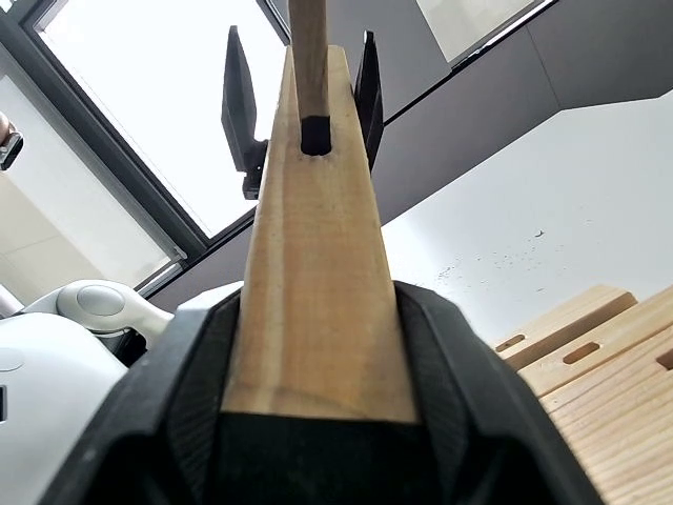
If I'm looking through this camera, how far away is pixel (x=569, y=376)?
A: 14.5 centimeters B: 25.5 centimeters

B

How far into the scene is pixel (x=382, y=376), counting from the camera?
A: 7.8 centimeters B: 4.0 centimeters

A

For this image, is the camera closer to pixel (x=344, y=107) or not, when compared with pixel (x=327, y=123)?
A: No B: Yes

A

